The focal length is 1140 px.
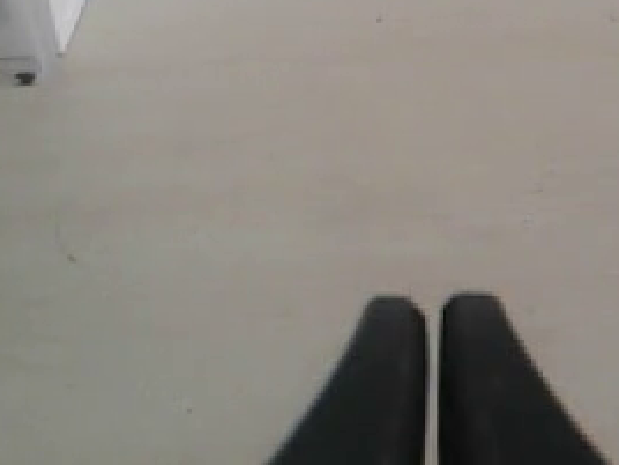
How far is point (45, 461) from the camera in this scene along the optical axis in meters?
0.341

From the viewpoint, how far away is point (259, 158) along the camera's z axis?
16.88 inches

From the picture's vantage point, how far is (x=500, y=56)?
18.17 inches

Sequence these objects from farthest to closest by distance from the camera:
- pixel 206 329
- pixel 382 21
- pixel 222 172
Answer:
1. pixel 382 21
2. pixel 222 172
3. pixel 206 329

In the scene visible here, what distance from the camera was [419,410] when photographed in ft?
0.312

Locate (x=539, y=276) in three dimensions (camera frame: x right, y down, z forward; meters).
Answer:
(0.074, 0.015, 0.369)

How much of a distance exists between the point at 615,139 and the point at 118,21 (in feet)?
0.745

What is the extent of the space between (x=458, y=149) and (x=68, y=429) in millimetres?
165

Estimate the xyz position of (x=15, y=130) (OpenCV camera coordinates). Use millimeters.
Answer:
(-113, -40, 456)

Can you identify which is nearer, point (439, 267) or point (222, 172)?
point (439, 267)

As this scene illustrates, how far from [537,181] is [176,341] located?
0.135 meters

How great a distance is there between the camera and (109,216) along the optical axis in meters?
0.414

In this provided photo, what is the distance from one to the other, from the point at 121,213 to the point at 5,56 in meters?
0.112

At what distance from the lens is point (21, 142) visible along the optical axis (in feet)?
1.480

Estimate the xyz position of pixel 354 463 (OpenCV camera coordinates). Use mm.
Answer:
(3, 17, 86)

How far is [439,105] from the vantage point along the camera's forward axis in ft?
1.446

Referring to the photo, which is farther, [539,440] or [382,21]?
[382,21]

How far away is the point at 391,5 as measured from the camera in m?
0.498

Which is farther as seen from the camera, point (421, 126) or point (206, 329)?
point (421, 126)

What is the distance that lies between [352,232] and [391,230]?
13mm

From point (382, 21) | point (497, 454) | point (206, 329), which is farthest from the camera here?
point (382, 21)

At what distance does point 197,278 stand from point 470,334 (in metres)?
0.283

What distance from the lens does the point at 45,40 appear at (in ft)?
1.579
